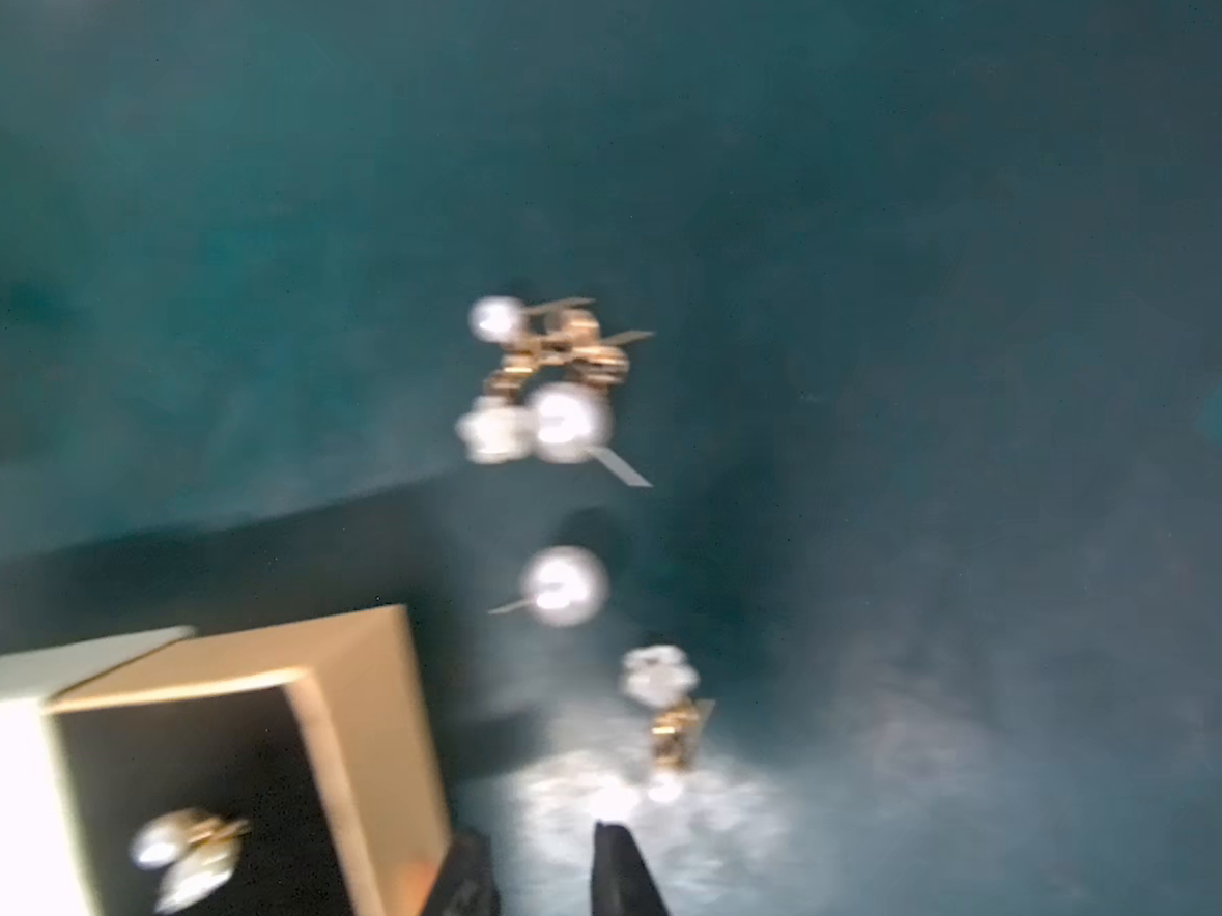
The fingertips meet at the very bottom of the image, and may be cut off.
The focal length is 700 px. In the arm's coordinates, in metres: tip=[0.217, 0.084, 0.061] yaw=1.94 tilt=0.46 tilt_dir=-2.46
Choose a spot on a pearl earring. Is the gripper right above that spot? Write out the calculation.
Pearl earring: at (566, 585)
Going straight down, the gripper lands at: (555, 721)
Gap right in the picture ≈ 0.003 m
Gap up in the picture ≈ 0.029 m
Picture right, in the arm's axes = (cos(yaw), sin(yaw)) = (cos(1.94), sin(1.94)) = (-0.361, 0.933)
Picture up, in the arm's axes = (-sin(yaw), cos(yaw)) = (-0.933, -0.361)
Move = gap right × picture right + gap up × picture up = 0.003 × (-0.361, 0.933) + 0.029 × (-0.933, -0.361) = (-0.028, -0.008) m
Goal = tip + move = (0.217, 0.084) + (-0.028, -0.008) = (0.189, 0.076) m
Length of the move = √((-0.028)² + (-0.008)²) = 0.029 m
Lined up (within 0.02 m)? 0.029 ≥ 0.02, so no
